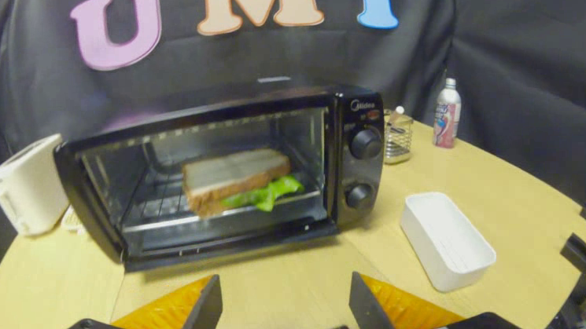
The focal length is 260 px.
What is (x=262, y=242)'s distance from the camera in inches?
10.66

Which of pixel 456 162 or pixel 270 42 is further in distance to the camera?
pixel 270 42

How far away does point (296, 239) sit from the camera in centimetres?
27.8

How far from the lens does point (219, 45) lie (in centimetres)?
59.5

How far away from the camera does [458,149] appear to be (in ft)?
1.98

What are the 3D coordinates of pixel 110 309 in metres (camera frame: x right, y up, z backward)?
(-0.198, -0.177, -0.181)

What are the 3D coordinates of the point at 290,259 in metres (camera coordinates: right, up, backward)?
(-0.002, -0.124, -0.275)

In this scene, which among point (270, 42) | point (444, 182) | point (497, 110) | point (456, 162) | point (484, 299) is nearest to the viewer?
point (484, 299)

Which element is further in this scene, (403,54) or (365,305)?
(403,54)

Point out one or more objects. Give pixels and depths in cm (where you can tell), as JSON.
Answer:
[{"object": "white toaster", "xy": [26, 195]}, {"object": "round wooden table", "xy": [46, 285]}, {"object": "glass jar", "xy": [398, 137]}, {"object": "black toaster oven", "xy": [356, 144], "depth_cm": 26.0}, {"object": "bottle", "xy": [447, 115], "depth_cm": 56.4}, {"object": "white rectangular container", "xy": [446, 239], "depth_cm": 26.9}]

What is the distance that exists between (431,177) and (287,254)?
0.35 meters

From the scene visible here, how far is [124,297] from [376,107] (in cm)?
36.4

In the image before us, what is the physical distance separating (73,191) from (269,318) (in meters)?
0.23

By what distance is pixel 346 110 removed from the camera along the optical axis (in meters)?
0.24

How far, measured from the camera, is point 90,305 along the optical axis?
178 millimetres

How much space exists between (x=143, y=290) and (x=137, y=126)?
0.20 metres

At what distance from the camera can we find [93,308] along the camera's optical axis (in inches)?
6.88

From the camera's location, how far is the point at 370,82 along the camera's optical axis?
794 mm
